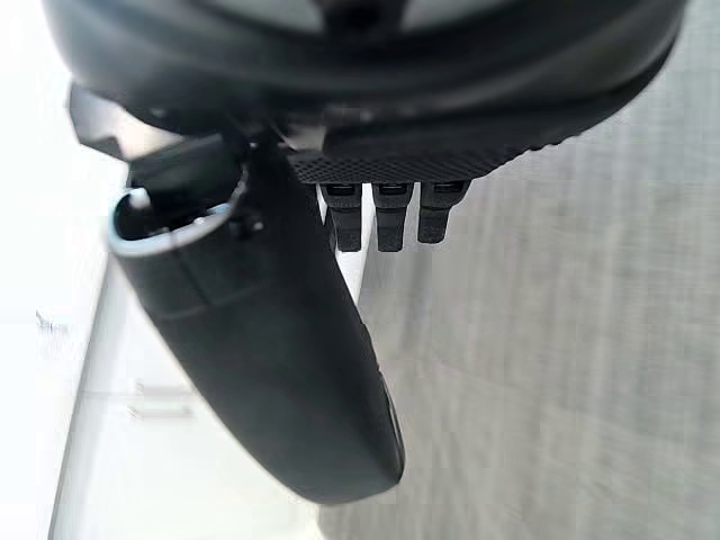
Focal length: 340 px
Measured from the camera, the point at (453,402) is eighty-three centimetres away.
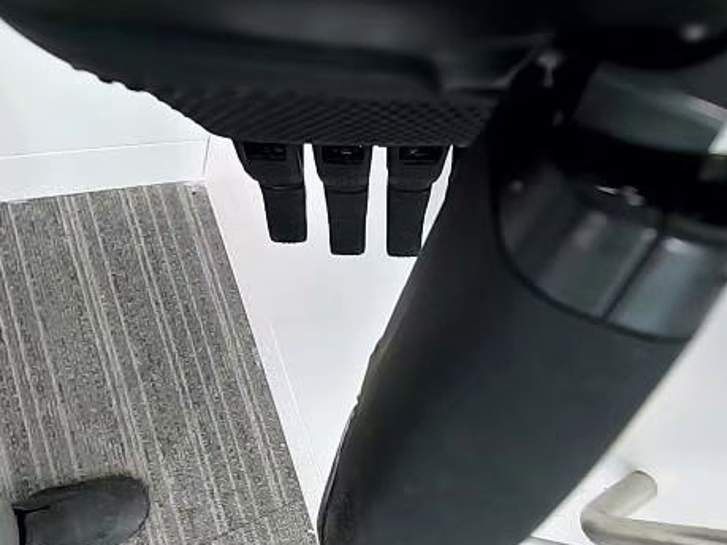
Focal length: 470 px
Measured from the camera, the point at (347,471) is seven centimetres away.
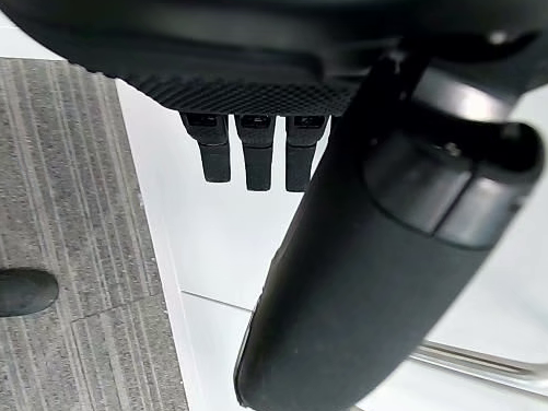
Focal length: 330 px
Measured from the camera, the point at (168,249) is fifty-seven centimetres away.
